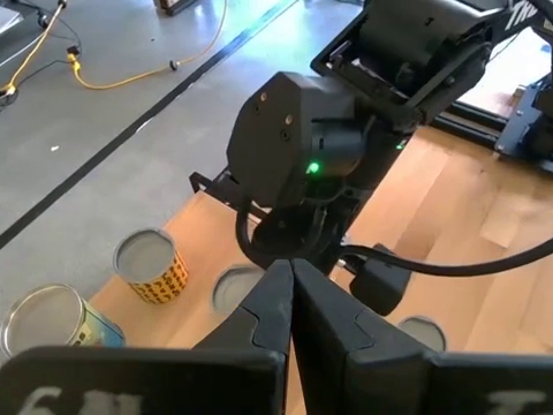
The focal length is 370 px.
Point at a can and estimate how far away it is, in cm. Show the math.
Location: (149, 263)
Edges: (125, 237), (180, 292)
Apparent size = √((180 − 125)² + (292 − 237)²) = 78 px
Actual size ≈ 8.3 cm
Depth = focal length × actual size / apparent size = 370 × 8.3 / 78 = 39.4 cm
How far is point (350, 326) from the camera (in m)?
0.066
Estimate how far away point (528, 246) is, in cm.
56.7
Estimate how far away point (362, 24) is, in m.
0.243
